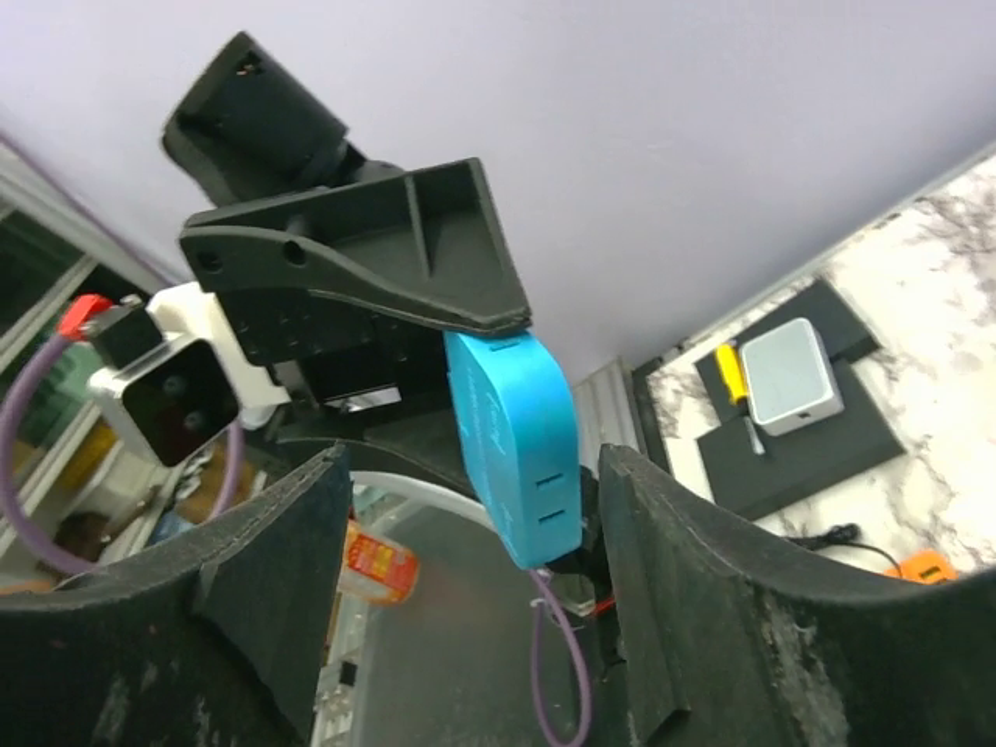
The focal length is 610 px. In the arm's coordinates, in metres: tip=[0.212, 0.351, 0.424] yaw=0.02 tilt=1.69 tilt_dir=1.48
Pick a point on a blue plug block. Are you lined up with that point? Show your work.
Blue plug block: pixel (514, 403)
Going straight down, the gripper lands at: (495, 469)
Offset right in the picture ≈ 0.020 m
Offset up in the picture ≈ -0.002 m
Picture right, in the arm's axes = (cos(yaw), sin(yaw)) = (cos(0.02), sin(0.02)) = (1.000, 0.020)
Picture up, in the arm's axes = (-sin(yaw), cos(yaw)) = (-0.020, 1.000)
Move = offset right × picture right + offset up × picture up = 0.020 × (1.000, 0.020) + (-0.002) × (-0.020, 1.000) = (0.020, -0.002) m
Goal = tip + move = (0.212, 0.351) + (0.020, -0.002) = (0.232, 0.349) m
Distance to move = √(0.020² + (-0.002)²) = 0.02010 m
Lined up (within 0.02 m)? 0.02010 ≥ 0.02, so no
